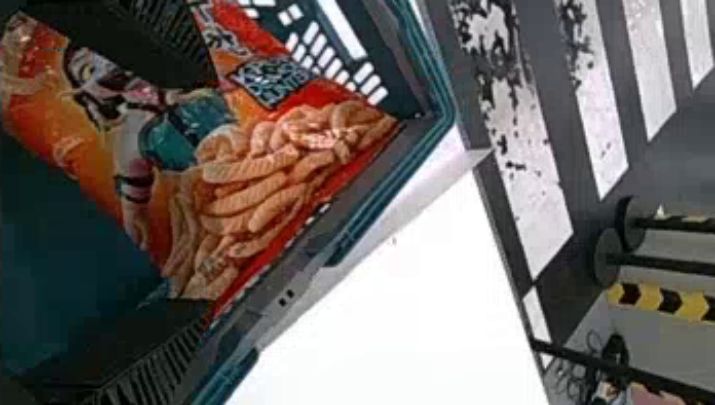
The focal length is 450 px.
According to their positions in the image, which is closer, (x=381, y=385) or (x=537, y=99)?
(x=381, y=385)

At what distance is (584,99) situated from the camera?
2.20 metres

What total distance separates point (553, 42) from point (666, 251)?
1.52 m

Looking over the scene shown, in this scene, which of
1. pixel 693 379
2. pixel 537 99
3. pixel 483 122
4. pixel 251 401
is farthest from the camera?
pixel 693 379

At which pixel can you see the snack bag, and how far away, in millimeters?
[276,186], 251 millimeters

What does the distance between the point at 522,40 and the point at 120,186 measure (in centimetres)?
193.8

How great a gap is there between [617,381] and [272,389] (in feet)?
8.63

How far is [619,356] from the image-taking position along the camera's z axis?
2390 millimetres

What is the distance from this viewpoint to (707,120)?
3424 mm

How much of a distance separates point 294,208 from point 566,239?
2.16 metres

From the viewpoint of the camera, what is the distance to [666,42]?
9.316 ft

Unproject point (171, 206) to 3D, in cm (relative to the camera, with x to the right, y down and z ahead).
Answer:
(-10.2, 0.2, 24.9)

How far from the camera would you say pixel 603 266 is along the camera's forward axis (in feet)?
7.58

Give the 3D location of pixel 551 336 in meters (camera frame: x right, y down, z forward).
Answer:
(0.921, 0.634, 2.091)

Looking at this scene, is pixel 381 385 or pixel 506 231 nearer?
pixel 381 385

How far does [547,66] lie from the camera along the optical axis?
198.3cm

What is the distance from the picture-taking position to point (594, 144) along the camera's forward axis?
7.474 feet

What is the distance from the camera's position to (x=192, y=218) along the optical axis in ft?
0.81
